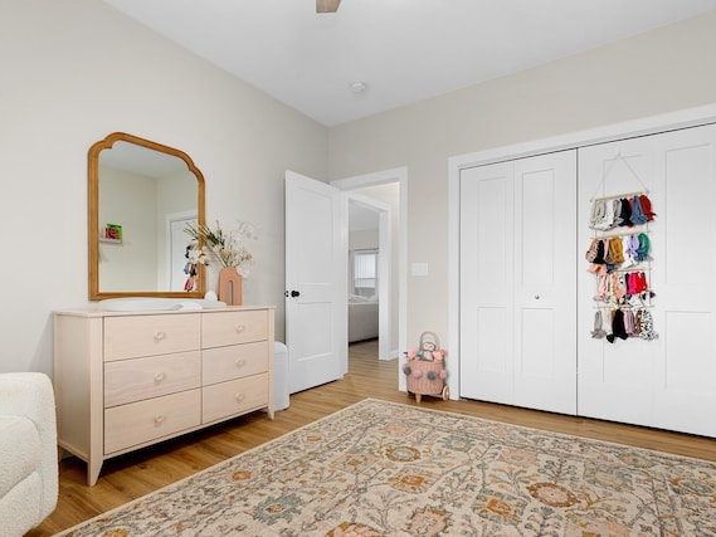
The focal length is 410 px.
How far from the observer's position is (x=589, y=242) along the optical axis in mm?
2868

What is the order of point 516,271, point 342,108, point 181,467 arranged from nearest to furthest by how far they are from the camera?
1. point 181,467
2. point 516,271
3. point 342,108

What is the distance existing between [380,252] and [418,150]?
77.6 inches

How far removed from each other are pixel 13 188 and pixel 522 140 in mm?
3208

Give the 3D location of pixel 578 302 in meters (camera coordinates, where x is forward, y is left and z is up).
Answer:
(2.91, -1.58, -0.24)

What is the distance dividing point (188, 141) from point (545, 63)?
8.74ft

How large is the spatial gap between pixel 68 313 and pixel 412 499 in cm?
186

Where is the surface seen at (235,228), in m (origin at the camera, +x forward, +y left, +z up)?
(3.20, 0.97, 0.32)

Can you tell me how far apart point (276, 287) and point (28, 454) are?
2.33 m

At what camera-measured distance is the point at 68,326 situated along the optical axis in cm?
203

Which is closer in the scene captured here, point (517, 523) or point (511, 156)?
point (517, 523)

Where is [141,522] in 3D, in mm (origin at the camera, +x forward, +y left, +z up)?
(1575, 843, -990)

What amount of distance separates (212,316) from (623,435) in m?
2.65

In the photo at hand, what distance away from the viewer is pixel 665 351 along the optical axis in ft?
8.64

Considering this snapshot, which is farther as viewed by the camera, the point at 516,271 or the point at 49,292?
the point at 516,271

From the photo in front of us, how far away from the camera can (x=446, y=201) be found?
342 cm

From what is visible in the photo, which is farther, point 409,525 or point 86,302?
point 86,302

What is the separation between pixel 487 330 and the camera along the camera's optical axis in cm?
328

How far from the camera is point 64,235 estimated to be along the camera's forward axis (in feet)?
7.16

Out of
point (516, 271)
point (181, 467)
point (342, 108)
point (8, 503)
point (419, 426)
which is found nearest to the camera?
point (8, 503)

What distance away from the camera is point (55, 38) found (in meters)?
2.17

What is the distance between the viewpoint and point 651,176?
8.78 feet

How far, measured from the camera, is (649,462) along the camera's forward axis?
2.12 m
